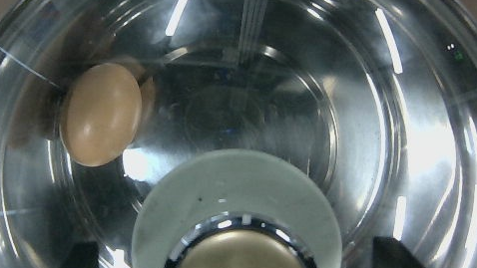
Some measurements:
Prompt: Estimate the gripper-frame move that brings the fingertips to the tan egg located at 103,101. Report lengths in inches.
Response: 2.4 inches to the left, then 1.5 inches up, then 3.6 inches forward.

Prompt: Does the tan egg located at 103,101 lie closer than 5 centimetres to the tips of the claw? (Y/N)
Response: N.

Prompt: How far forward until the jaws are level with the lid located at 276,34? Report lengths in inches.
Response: 4.7 inches.

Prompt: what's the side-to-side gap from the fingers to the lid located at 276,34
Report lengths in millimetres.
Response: 34 millimetres to the right.

